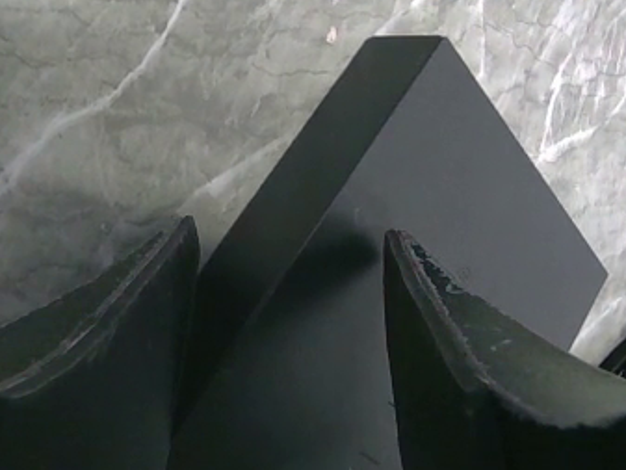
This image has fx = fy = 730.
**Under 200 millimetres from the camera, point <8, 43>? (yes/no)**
Yes.

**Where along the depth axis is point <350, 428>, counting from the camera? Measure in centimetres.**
16.3 centimetres.

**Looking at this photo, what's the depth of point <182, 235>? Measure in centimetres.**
14.0 centimetres.

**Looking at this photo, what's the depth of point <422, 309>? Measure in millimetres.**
101 millimetres.

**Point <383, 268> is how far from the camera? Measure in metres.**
0.158 metres.

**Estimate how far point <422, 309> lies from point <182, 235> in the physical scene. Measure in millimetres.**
56 millimetres.

